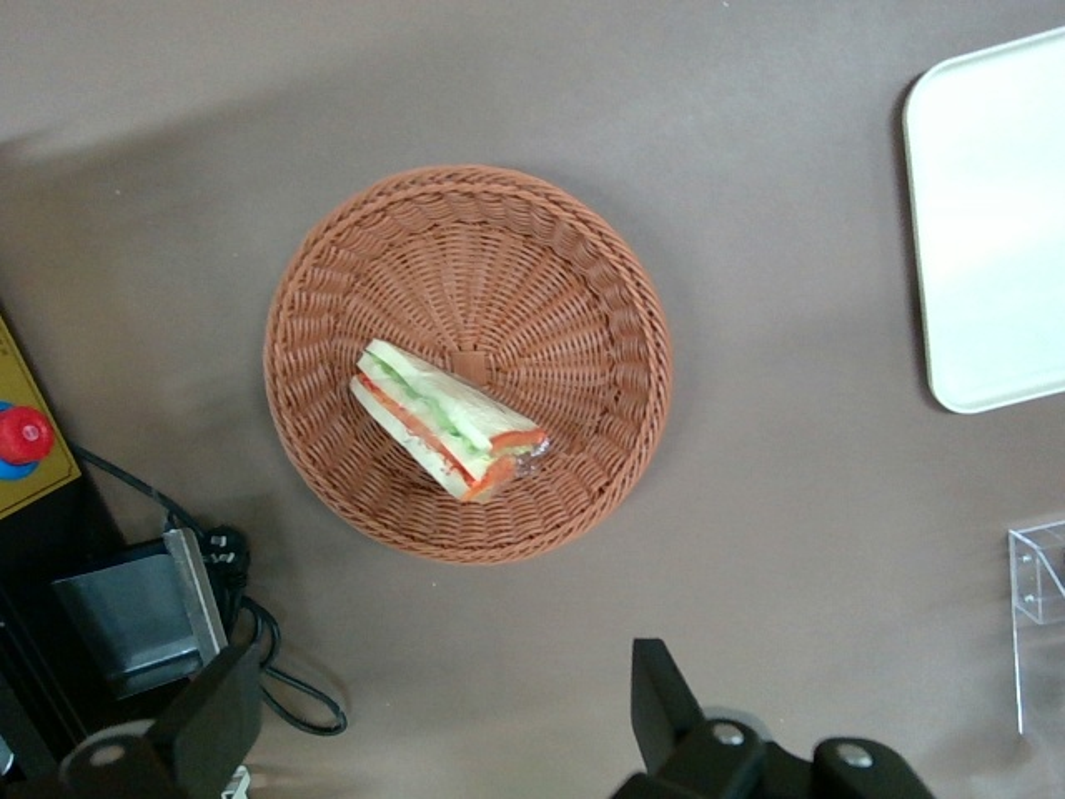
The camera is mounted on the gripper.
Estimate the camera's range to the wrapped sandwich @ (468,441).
about 41.4 cm
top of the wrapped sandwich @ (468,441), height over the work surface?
about 12.9 cm
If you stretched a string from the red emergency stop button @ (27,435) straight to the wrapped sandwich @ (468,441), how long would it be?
about 33.4 cm
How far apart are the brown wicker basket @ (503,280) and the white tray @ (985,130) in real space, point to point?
about 36.6 cm
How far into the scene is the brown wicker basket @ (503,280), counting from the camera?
about 48.2 cm
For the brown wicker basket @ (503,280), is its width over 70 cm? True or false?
false
